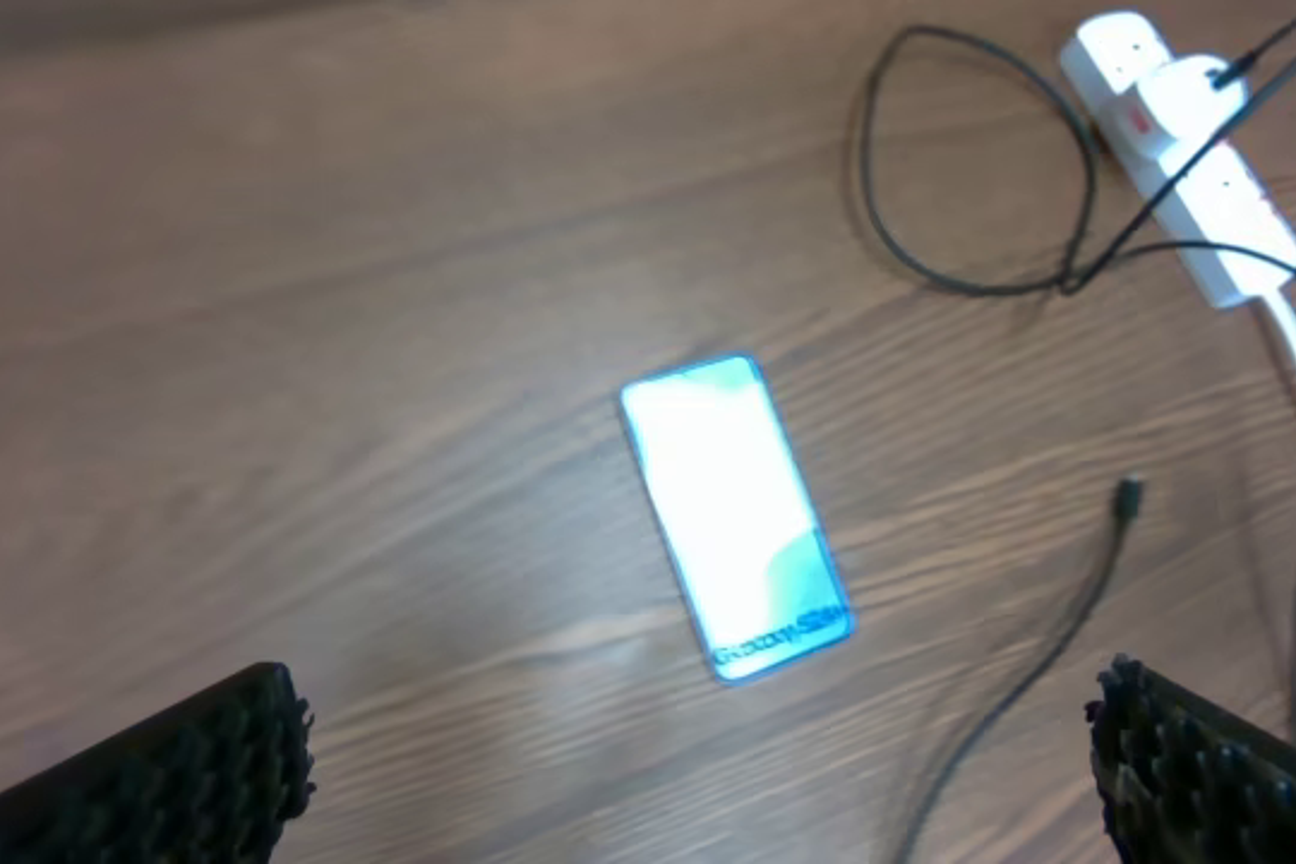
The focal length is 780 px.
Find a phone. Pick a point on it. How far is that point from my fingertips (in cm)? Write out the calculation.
Where the fingertips would meet: pixel (671, 709), depth: about 9.5 cm
Phone: pixel (750, 550), depth: about 39.3 cm
Ahead = object depth - fingertip depth = 39.3 - 9.5 = 29.8 cm
Right of the fingertips: about 3.7 cm
Down from the fingertips: about 2.5 cm
Straight-line distance = sqrt(ahead^2 + right^2 + down^2) = sqrt(29.8^2 + 3.7^2 + 2.5^2) = 30.1 cm
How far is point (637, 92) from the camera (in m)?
0.462
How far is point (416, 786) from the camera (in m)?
0.347
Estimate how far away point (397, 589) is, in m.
0.367
